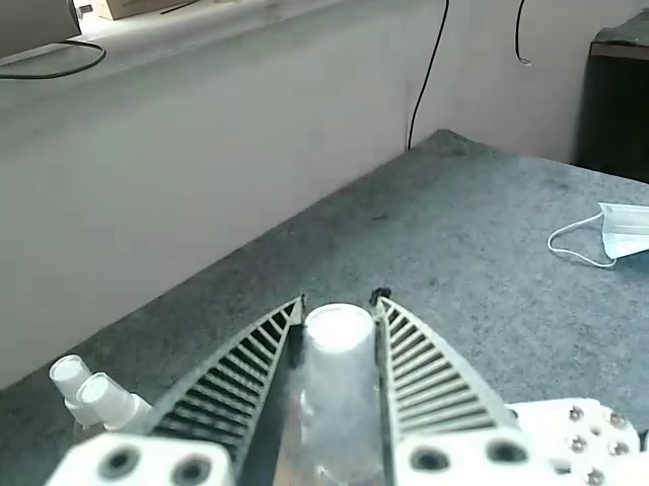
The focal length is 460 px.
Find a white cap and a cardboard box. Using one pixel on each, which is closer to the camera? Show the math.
White cap: pixel (118, 407), depth ≈ 24.0 cm
Cardboard box: pixel (32, 24), depth ≈ 30.9 cm
Compare the depths: 24.0 < 30.9
Closer to the camera: white cap
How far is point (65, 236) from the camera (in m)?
0.43
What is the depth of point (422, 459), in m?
0.07
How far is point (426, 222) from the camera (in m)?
0.56
